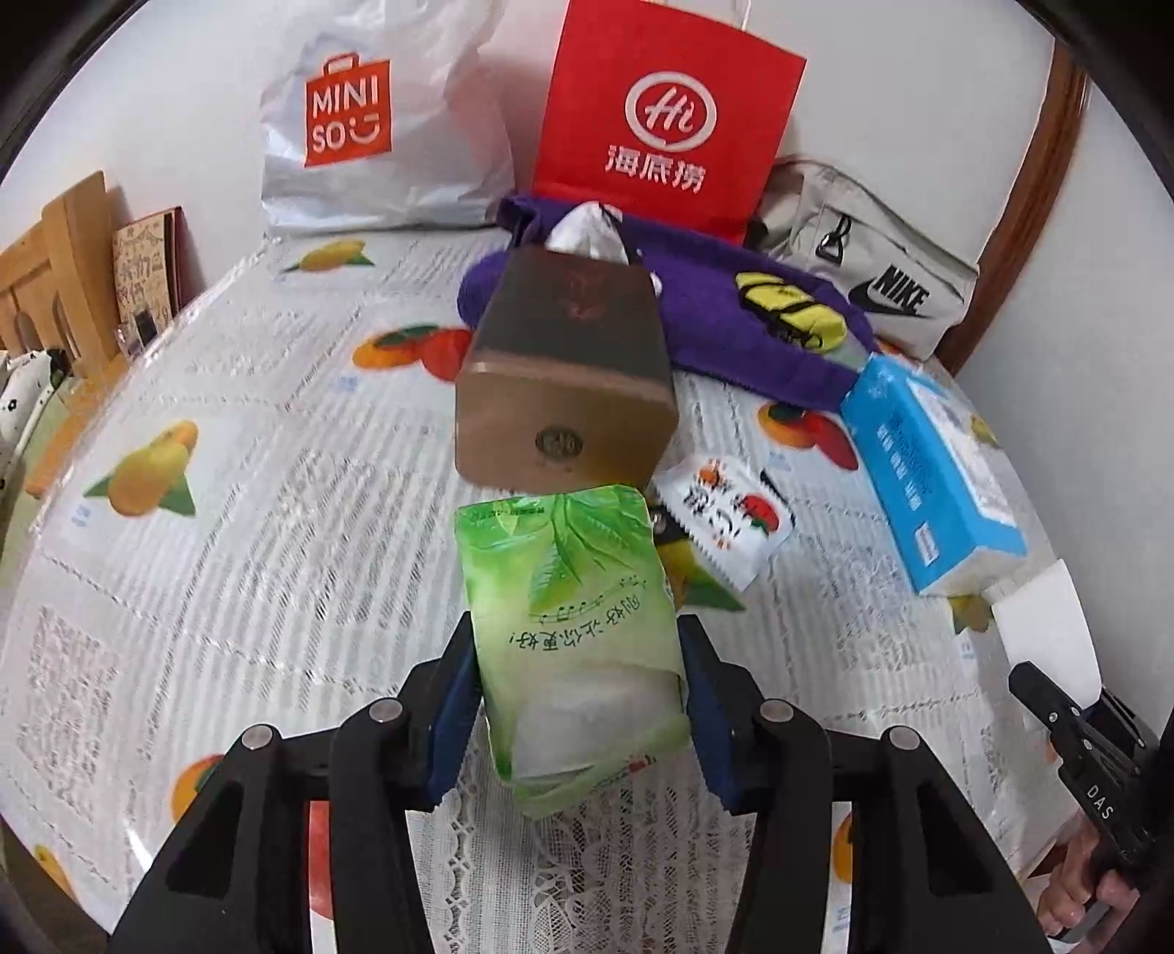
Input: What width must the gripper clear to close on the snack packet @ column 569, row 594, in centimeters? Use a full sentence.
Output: The span of the snack packet @ column 569, row 594 from edge to edge is 4.9 cm.
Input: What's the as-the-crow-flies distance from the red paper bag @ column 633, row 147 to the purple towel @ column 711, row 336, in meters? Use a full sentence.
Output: Taking depth into account, the red paper bag @ column 633, row 147 and the purple towel @ column 711, row 336 are 0.249 m apart.
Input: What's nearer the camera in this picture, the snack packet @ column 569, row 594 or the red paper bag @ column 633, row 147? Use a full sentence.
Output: The nearer to the camera, of the snack packet @ column 569, row 594 and the red paper bag @ column 633, row 147, is the snack packet.
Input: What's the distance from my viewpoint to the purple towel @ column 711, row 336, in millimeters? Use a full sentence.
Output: In this image, the depth of the purple towel @ column 711, row 336 is roughly 253 mm.
